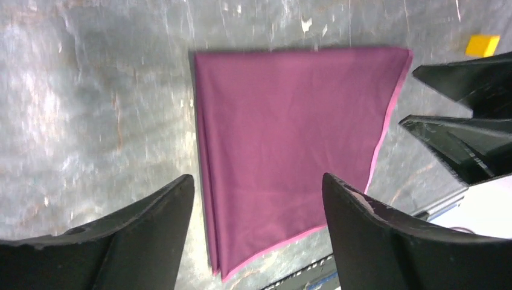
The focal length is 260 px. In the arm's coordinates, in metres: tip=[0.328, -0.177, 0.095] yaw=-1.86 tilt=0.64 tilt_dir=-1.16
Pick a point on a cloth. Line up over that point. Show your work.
Cloth: pixel (296, 106)
Going straight down, the gripper lands at: (205, 126)
Error right in the image ≈ 0.094 m
Error up in the image ≈ 0.001 m
Image right, in the arm's axes = (cos(yaw), sin(yaw)) = (cos(-1.86), sin(-1.86)) = (-0.285, -0.958)
Image up, in the arm's axes = (-sin(yaw), cos(yaw)) = (0.958, -0.285)
Move = error right × image right + error up × image up = 0.094 × (-0.285, -0.958) + 0.001 × (0.958, -0.285) = (-0.026, -0.090) m
New position = tip + move = (0.328, -0.177) + (-0.026, -0.090) = (0.302, -0.267) m
Length of the move = √((-0.026)² + (-0.090)²) = 0.094 m
Lined up before moving (within 0.02 m)? 0.094 ≥ 0.02, so no
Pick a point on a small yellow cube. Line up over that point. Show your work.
Small yellow cube: pixel (482, 45)
Going straight down, the gripper lands at: (205, 126)
Error right in the image ≈ 0.404 m
Error up in the image ≈ 0.041 m
Image right, in the arm's axes = (cos(yaw), sin(yaw)) = (cos(-1.86), sin(-1.86)) = (-0.285, -0.958)
Image up, in the arm's axes = (-sin(yaw), cos(yaw)) = (0.958, -0.285)
Move = error right × image right + error up × image up = 0.404 × (-0.285, -0.958) + 0.041 × (0.958, -0.285) = (-0.076, -0.399) m
New position = tip + move = (0.328, -0.177) + (-0.076, -0.399) = (0.252, -0.576) m
Length of the move = √((-0.076)² + (-0.399)²) = 0.406 m
Lined up before moving (within 0.02 m)? 0.406 ≥ 0.02, so no
